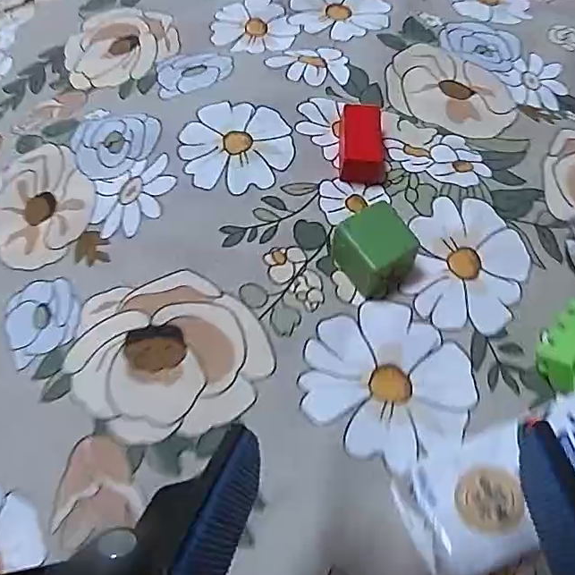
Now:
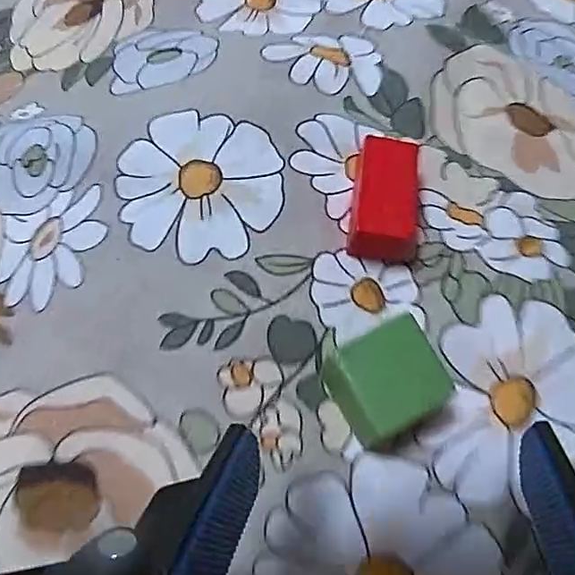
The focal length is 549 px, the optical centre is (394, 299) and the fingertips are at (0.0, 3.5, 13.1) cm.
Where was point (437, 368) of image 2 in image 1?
[408, 236]
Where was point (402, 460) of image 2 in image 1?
[392, 302]
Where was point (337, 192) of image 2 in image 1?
[329, 145]
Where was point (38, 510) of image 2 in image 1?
[142, 357]
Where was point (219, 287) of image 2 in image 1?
[258, 206]
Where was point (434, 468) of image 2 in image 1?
[414, 306]
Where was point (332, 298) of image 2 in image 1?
[333, 207]
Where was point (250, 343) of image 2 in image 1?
[283, 238]
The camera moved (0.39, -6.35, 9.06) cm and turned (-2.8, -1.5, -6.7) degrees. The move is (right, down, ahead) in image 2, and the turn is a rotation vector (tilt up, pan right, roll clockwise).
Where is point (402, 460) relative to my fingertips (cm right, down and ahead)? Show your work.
Same point in image 1: (392, 302)
Lens distortion: small
Corrected for the turn = (392, 302) rotated by (2.8, 1.5, 6.7) degrees = (408, 276)
Parallax in y = 276 − 460 = -184 px
Pixels from centre = 276 − 299 = -23 px
Depth = (focal length × move down − pixels from centre × move ahead) ÷ parallax = (549 × (-6.35) − (-23) × 9.06) ÷ (-184) = (-3486.15 − (-208.38)) ÷ (-184) = -3277.77 ÷ (-184) = 17.8 cm
Right of the camera ≈ 0.3 cm
Down from the camera ≈ 5.4 cm
Offset = (right, down, depth) − fingertips = (0.3, 5.4, 17.8) − (0.0, 3.5, 13.1) = (0.3, 1.9, 4.7) cm
Between the fingers? no
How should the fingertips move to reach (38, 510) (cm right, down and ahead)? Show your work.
Same point in image 1: (142, 357)
Lens distortion: too large to triangulate
Depth ≈ 13.6 cm
Right of the camera ≈ -11.1 cm
Down from the camera ≈ 6.6 cm
Offset = (right, down, depth) − fingertips = (-11.1, 6.6, 13.6) − (0.0, 3.5, 13.1) = (-11.1, 3.1, 0.5) cm
Between the fingers? no
